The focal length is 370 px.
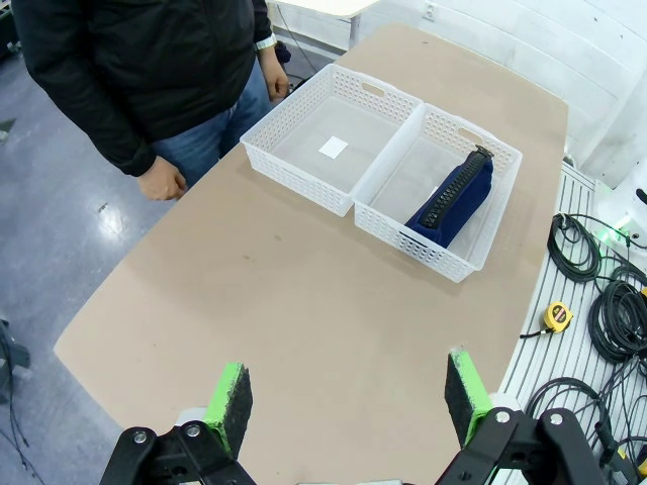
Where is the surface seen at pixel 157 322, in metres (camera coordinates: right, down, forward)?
(-0.242, 0.112, 0.492)

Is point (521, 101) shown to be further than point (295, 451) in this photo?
Yes

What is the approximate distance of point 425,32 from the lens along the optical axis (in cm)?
93.3

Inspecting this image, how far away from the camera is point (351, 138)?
0.678m

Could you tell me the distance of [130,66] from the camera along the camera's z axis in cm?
49.7

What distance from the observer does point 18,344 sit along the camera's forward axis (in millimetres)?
1254

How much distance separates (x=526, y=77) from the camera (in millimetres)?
1610

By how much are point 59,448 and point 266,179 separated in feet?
4.706

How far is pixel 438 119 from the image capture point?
2.119 ft

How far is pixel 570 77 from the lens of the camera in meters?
1.418

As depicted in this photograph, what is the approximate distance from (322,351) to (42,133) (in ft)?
8.397

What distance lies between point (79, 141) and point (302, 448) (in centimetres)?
225.7

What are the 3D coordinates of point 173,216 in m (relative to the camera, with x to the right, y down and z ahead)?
(-0.251, -0.050, 0.582)

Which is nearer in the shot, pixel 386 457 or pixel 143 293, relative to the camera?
pixel 386 457

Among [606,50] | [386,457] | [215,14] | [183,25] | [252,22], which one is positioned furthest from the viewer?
[606,50]

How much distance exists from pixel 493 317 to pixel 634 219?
586 mm

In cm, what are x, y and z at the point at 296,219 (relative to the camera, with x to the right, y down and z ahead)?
(-4.1, -4.3, 58.8)

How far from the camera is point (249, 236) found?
56.9cm

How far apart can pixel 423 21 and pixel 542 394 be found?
2.021 metres

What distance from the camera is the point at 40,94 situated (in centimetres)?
214.6

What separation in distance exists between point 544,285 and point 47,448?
1.852 meters

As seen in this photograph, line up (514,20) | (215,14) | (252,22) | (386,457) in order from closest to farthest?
(386,457), (215,14), (252,22), (514,20)

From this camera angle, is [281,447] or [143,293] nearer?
[281,447]
